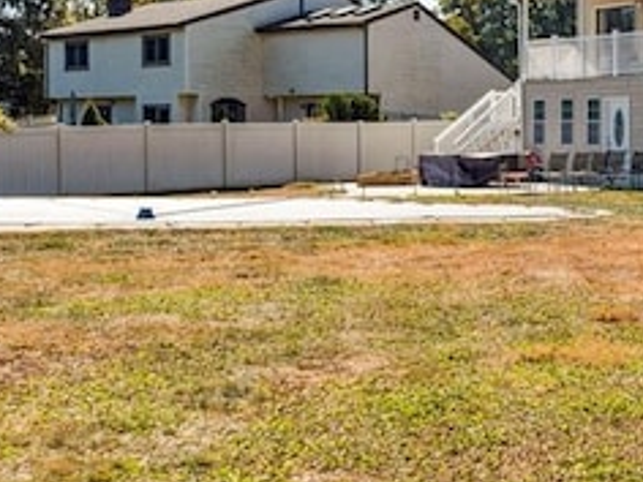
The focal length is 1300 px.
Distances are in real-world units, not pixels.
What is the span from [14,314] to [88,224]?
10.3 meters

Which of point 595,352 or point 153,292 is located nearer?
point 595,352

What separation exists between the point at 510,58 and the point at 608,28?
4099 cm

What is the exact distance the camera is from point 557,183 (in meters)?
31.1

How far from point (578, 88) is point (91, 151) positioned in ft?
41.7

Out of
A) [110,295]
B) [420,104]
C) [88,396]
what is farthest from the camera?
[420,104]

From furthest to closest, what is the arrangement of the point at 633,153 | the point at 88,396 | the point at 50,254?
the point at 633,153 → the point at 50,254 → the point at 88,396

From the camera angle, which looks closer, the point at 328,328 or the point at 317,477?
the point at 317,477

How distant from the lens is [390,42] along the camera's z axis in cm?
4870

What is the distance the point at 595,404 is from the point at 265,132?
97.9ft

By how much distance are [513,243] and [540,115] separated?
19.2 metres

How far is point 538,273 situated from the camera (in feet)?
44.2

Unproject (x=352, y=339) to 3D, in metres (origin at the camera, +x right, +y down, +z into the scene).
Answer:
(0.24, 0.73, 9.76)

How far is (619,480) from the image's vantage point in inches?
227

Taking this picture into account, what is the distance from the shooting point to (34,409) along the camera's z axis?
776cm

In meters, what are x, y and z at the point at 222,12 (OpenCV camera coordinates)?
(-3.66, -8.67, 50.86)

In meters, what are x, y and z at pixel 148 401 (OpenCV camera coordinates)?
(-0.99, 0.94, 7.84)

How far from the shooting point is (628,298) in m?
11.5

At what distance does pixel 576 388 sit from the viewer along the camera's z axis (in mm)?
7714

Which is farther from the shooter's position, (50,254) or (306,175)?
(306,175)

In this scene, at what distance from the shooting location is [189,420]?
7.32m

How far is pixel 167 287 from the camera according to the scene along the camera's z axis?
13.3 metres

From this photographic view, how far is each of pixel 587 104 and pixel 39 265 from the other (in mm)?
21280
